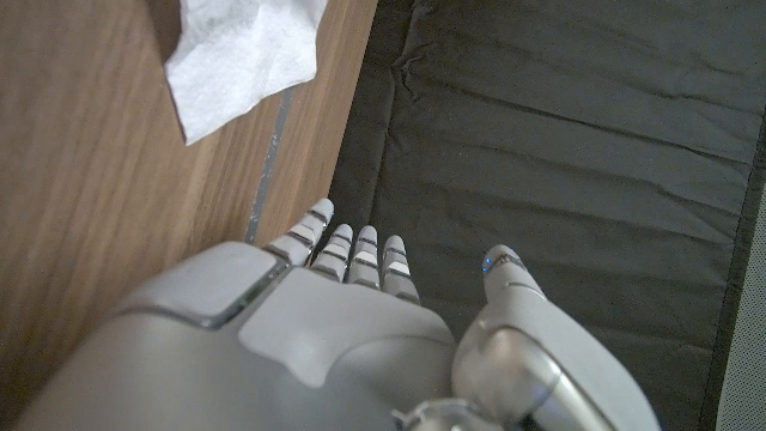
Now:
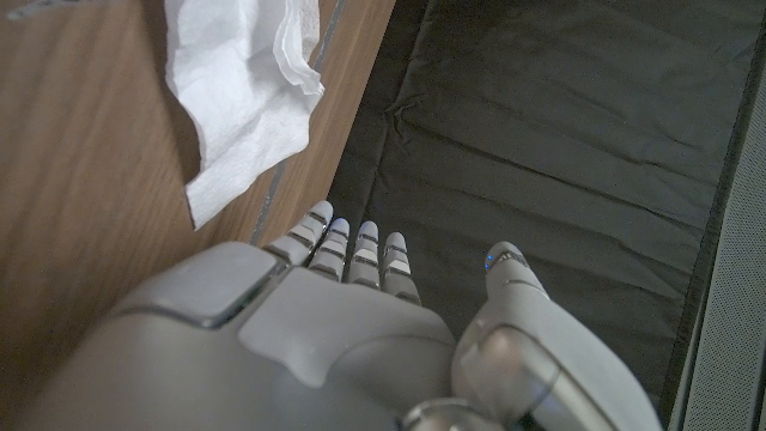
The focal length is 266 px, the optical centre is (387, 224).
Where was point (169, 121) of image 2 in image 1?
out of view
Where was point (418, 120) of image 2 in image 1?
[427, 72]
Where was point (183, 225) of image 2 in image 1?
[170, 130]
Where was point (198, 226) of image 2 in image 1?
[190, 139]
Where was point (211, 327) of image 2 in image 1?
on the gripper
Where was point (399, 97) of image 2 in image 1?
[405, 49]
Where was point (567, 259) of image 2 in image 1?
[602, 210]
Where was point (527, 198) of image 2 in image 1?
[553, 147]
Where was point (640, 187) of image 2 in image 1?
[677, 124]
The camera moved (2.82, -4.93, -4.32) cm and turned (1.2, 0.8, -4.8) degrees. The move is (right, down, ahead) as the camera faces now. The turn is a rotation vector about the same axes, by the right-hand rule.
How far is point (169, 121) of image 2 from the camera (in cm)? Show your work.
Same point in image 1: out of view, so can't triangulate
Depth by eye ≈ 13.8 cm
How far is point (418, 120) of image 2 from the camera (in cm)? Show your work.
Same point in image 1: (427, 72)
Lens distortion: small, but non-square pixels can throw off triangulation
Depth by eye ≈ 57.2 cm
